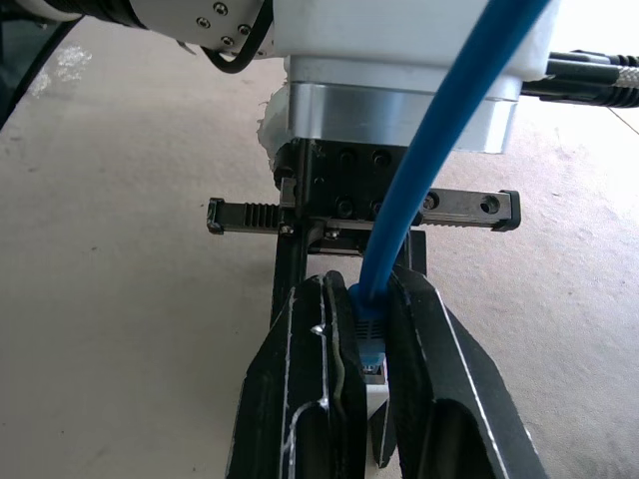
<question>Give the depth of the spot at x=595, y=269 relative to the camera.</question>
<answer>Maybe 17.0 cm.</answer>
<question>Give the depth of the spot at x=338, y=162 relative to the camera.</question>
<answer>Maybe 11.4 cm.</answer>
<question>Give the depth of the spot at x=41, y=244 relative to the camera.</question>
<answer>Maybe 18.3 cm.</answer>
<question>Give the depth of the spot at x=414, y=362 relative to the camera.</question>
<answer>Maybe 6.2 cm.</answer>
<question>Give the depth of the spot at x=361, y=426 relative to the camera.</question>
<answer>Maybe 6.1 cm.</answer>
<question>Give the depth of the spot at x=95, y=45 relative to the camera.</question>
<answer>Maybe 30.1 cm.</answer>
